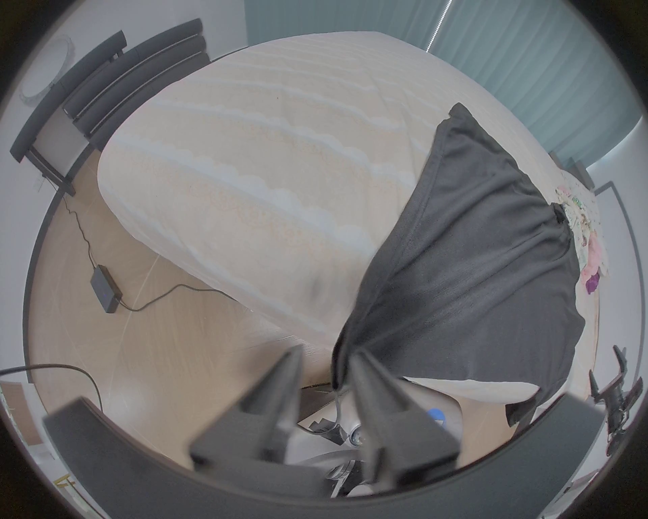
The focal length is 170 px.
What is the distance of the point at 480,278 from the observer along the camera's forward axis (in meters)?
0.13

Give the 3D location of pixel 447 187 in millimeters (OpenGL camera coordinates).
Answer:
(125, 73, -148)

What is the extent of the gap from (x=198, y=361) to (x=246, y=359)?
15.9 cm

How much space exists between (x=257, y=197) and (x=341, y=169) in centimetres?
7.3

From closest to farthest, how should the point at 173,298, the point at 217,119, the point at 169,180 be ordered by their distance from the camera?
the point at 169,180 < the point at 217,119 < the point at 173,298

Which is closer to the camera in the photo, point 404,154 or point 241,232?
point 241,232

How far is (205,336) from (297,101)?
61.8 cm

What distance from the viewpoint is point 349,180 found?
13.5 cm

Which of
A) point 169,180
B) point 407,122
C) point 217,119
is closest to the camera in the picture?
point 169,180

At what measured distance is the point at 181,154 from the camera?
0.12m

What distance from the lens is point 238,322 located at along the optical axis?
1.599 ft

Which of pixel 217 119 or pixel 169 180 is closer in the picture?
pixel 169 180

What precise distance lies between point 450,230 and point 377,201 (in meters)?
0.07

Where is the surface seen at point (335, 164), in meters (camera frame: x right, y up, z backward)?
(0.010, 0.080, -0.137)

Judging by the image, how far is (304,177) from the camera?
0.13 metres

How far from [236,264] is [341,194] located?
0.312 feet

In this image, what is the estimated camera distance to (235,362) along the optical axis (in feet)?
1.49

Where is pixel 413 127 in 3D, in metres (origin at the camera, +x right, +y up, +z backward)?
(0.115, 0.168, -0.174)

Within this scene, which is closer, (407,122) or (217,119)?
(217,119)

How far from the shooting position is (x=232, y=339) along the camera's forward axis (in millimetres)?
472

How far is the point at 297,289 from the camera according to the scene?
0.12 meters

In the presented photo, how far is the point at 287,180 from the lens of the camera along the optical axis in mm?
126

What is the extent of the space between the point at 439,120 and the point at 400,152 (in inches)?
5.90
